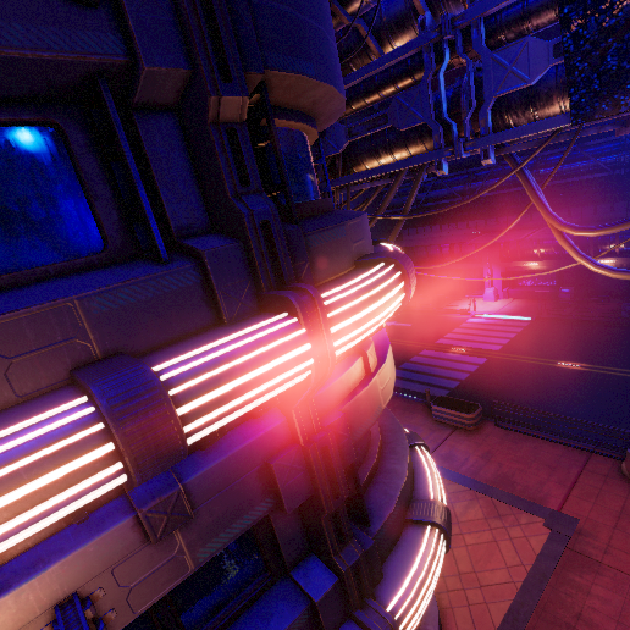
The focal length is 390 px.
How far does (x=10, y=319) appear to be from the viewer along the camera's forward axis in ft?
10.1

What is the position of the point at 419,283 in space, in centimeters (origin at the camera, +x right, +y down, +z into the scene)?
(1061, -305, 3878)

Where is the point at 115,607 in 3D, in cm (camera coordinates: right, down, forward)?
(-182, 269, 358)

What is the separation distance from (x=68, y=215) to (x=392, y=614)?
251 inches

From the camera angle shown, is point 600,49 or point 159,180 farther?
point 600,49

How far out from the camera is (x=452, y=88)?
28.5ft

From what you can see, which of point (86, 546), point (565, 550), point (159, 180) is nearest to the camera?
point (86, 546)

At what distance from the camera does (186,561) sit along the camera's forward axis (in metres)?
3.99

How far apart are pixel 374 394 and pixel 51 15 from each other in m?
5.23

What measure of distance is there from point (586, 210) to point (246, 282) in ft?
96.6

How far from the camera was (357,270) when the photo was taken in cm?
534

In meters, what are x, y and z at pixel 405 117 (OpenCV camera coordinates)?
(2.09, -4.42, 8.94)

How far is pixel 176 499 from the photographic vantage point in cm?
378

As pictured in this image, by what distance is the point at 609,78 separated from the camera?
5.86 metres

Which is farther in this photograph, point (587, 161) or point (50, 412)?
point (587, 161)

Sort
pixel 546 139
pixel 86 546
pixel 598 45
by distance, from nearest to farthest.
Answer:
pixel 86 546 → pixel 598 45 → pixel 546 139

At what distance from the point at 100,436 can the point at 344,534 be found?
12.6ft

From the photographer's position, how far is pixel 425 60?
820 cm

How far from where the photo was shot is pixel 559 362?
20195 mm

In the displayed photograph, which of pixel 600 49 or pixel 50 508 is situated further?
pixel 600 49

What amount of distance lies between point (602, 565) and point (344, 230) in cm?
1132

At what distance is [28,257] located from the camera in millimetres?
3711

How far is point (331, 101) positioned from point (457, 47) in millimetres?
3649
